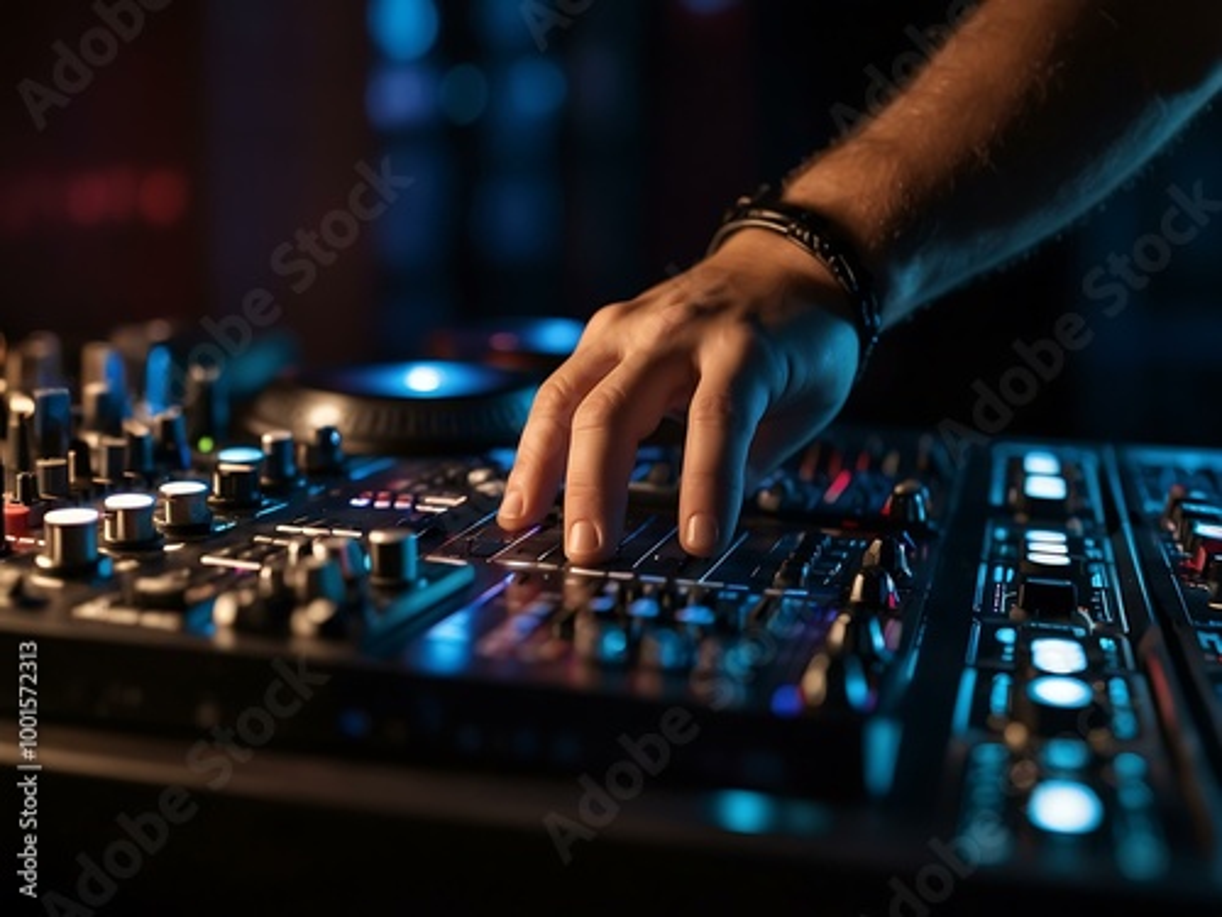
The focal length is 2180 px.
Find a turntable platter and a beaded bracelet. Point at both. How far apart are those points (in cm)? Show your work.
Turntable platter: pixel (402, 404), depth ≈ 98.8 cm
Beaded bracelet: pixel (815, 245), depth ≈ 90.6 cm
Difference in the image plane ≈ 19.1 cm
Depth difference = 98.8 - 90.6 = 8.2 cm
Total distance = √(difference in the image plane² + depth difference²) = √(19.1² + 8.2²) = 20.8 cm
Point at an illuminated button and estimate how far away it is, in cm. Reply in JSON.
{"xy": [1064, 808], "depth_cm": 61.7}
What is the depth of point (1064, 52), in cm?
93.1
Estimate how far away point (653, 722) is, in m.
0.649
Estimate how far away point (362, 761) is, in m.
0.675
